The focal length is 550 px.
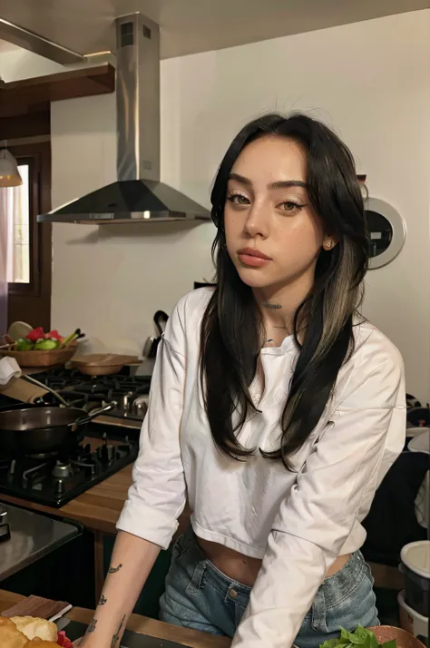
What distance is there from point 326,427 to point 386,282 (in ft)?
4.59

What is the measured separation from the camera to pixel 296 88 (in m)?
2.16

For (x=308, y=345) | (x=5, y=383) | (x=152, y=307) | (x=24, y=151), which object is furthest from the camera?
(x=24, y=151)

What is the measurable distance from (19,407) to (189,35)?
1.60 meters

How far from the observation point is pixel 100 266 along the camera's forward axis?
2625mm

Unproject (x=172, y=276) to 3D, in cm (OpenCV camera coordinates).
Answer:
(-19, -21, 246)

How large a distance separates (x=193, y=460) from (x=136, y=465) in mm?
93

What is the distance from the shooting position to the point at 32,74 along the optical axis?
2750 millimetres

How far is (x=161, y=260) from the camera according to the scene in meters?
2.48

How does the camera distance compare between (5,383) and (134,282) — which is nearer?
(5,383)

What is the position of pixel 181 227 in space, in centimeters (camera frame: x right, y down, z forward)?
(-15, -43, 242)

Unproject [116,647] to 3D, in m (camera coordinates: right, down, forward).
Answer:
(-0.13, 0.42, 0.71)

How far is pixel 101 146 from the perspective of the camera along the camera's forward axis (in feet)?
8.39

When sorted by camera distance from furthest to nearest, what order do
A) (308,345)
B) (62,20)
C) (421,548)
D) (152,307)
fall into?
(152,307), (62,20), (421,548), (308,345)

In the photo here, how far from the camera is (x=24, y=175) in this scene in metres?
3.19

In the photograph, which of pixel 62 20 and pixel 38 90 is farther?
pixel 38 90

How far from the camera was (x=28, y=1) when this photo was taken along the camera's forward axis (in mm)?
1952

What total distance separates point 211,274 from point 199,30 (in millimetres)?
969

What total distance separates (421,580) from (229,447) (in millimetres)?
769

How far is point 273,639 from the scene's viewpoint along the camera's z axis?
0.65 m

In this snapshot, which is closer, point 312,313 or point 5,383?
point 312,313

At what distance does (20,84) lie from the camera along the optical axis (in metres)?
2.61

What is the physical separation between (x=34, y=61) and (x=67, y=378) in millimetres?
1639
